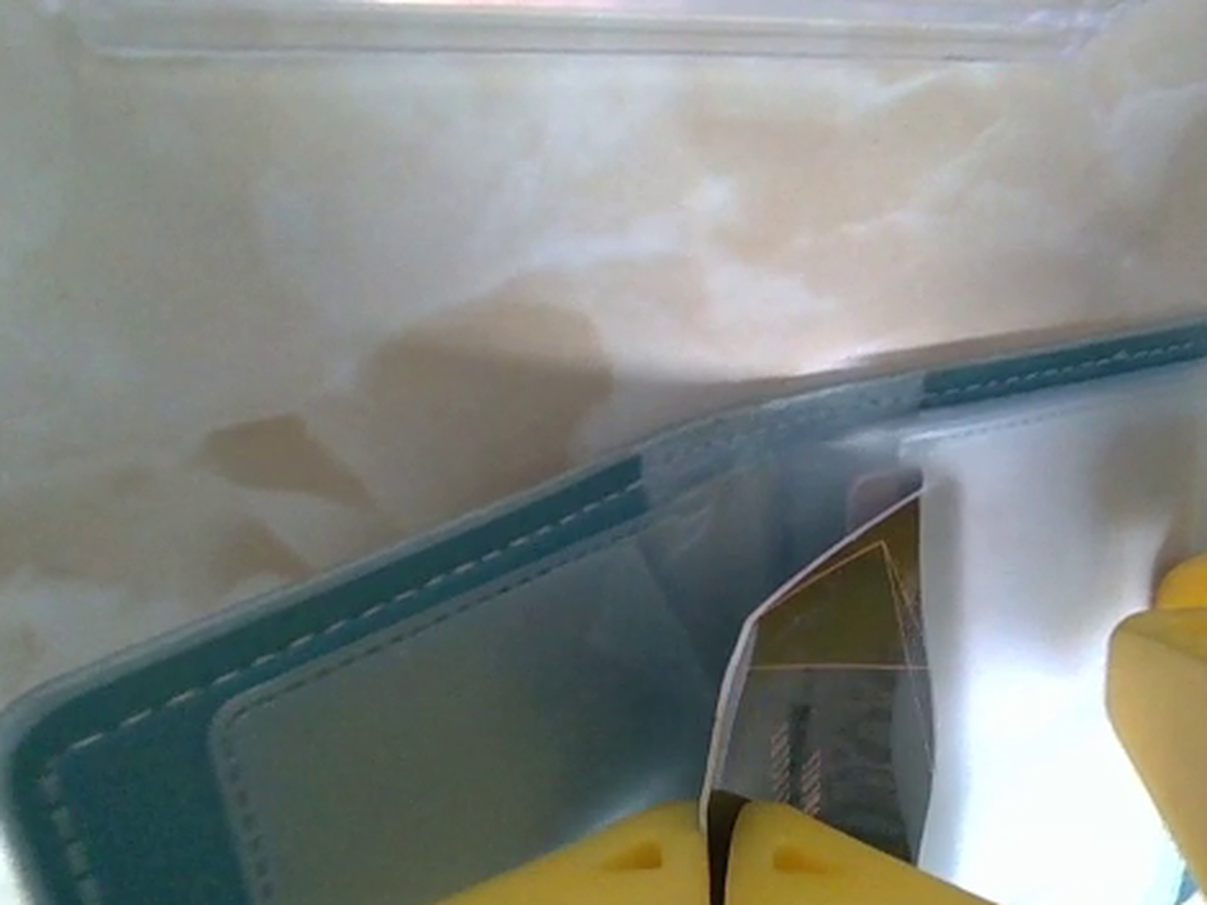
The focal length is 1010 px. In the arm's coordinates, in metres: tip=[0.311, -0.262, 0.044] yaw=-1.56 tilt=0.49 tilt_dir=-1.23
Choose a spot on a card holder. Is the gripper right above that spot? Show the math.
Card holder: at (139, 752)
Spot straight below the gripper: (612, 720)
Gap right in the picture ~ -0.048 m
Gap up in the picture ~ 0.008 m, after correcting for the viewing angle (in raw pixels, the point is below the landing spot)
Picture right, in the arm's axes = (cos(yaw), sin(yaw)) = (cos(-1.56), sin(-1.56)) = (0.011, -1.000)
Picture up, in the arm's axes = (-sin(yaw), cos(yaw)) = (1.000, 0.011)
Move = gap right * picture right + gap up * picture up = -0.048 * (0.011, -1.000) + 0.008 * (1.000, 0.011) = (0.007, 0.048) m
New position = tip + move = (0.311, -0.262) + (0.007, 0.048) = (0.318, -0.214) m
Distance to move = sqrt(0.007**2 + 0.048**2) = 0.049 m
Lined up (within 0.02 m)? 0.049 >= 0.02, so no
